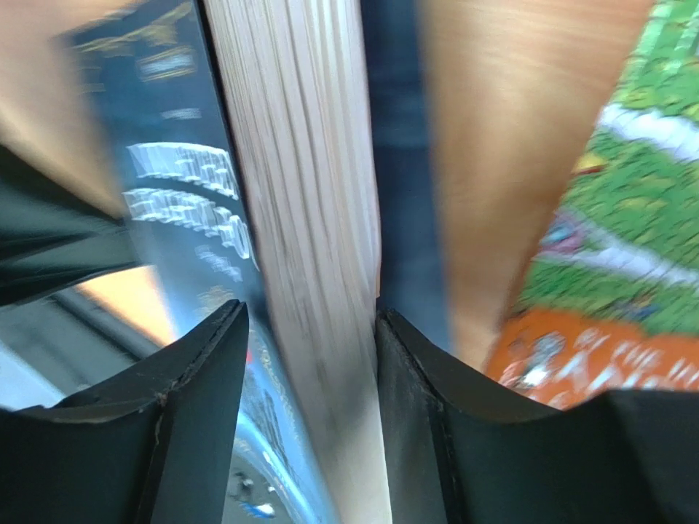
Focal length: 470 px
nearer item, the dark book near (x=307, y=164) vs point (x=330, y=383):
the dark book near (x=307, y=164)
viewer distance to point (x=436, y=172):
151 mm
point (x=282, y=124) observed depth:
132 mm
point (x=95, y=337) depth estimate:
329 mm
